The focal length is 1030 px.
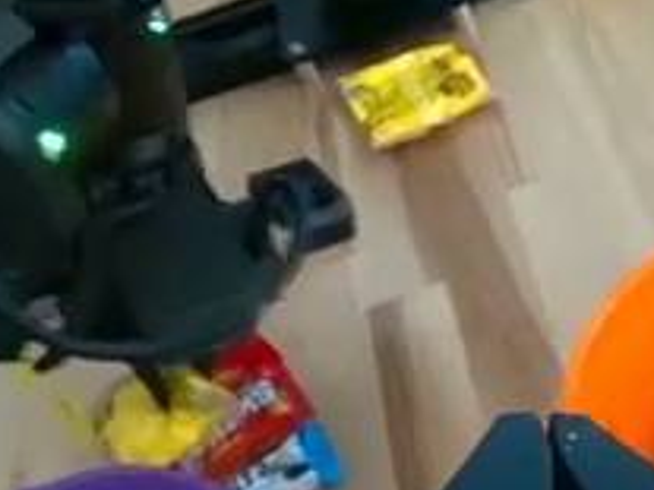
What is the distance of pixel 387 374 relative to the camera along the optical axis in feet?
1.646

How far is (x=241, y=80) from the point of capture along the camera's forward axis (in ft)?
2.286

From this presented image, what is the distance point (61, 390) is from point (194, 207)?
206 millimetres

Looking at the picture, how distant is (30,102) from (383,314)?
24.1cm

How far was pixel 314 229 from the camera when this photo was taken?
458mm

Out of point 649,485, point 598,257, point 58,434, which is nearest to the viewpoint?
point 649,485

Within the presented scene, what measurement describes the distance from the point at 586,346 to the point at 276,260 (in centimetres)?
13.4

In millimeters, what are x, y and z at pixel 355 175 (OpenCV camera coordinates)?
(18, -40, 603)

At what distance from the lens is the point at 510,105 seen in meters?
0.595

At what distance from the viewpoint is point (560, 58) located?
23.90 inches

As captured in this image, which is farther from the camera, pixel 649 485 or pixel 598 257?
pixel 598 257

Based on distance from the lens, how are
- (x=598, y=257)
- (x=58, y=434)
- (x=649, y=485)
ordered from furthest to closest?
(x=58, y=434) → (x=598, y=257) → (x=649, y=485)

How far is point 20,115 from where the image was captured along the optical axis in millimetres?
330

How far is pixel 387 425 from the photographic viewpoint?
48.2 centimetres

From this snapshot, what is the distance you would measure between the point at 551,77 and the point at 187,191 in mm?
276

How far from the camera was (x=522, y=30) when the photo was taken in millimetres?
637

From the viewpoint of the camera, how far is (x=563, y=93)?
1.927 feet

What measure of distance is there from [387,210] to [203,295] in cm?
20.5

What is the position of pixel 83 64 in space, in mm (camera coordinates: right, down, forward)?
(-80, -60, 357)

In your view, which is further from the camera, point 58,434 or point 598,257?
point 58,434

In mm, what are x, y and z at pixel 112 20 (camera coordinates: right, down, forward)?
(-72, -76, 364)

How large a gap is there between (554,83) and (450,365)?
0.650ft
